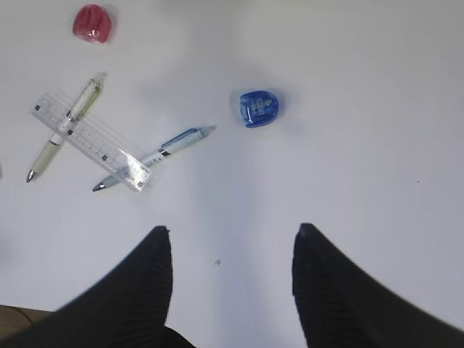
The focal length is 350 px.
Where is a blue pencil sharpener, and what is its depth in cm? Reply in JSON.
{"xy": [258, 104], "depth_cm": 37.1}
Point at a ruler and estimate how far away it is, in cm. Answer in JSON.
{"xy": [51, 110], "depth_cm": 41.6}
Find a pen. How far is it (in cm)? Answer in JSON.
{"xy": [192, 135], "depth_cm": 38.6}
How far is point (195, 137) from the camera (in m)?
0.386
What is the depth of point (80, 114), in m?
0.409
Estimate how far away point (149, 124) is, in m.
0.402
